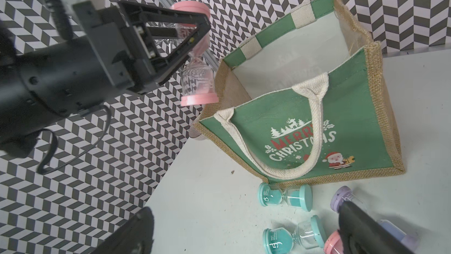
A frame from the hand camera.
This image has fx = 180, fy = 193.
The lateral move that lines the hand up with the boxy tan jute canvas bag at (356, 115) is 15.5 centimeters right.
For the fingertips to be even with the boxy tan jute canvas bag at (356, 115), the arm must advance 15.0 centimeters.
